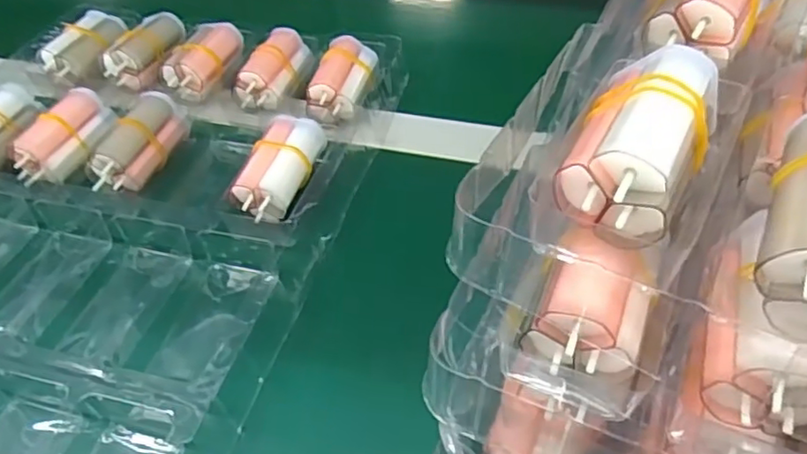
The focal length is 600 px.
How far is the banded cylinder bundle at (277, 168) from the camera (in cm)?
34.9
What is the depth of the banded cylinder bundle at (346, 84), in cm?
40.4
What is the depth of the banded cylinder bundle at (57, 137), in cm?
38.0
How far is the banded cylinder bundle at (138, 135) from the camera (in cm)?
37.7
